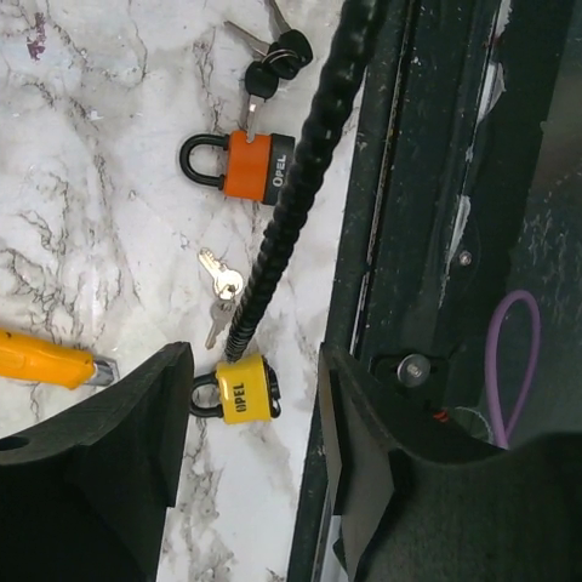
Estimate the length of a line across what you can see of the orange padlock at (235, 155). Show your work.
Actual span ≈ 4.1 cm
Edges: (229, 195), (240, 131)
Apparent span = √((240 − 229)² + (195 − 131)²) = 65 px
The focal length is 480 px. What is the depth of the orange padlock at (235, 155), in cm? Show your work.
Depth = focal length × actual span ÷ apparent span = 480 × 4.1 ÷ 65 = 30.3 cm
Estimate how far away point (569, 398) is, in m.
0.457
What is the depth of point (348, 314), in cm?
38.0
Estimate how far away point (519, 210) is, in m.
0.385
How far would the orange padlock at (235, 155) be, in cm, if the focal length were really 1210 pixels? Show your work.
Depth = focal length × actual span ÷ apparent span = 1210 × 4.1 ÷ 65 = 76.3 cm
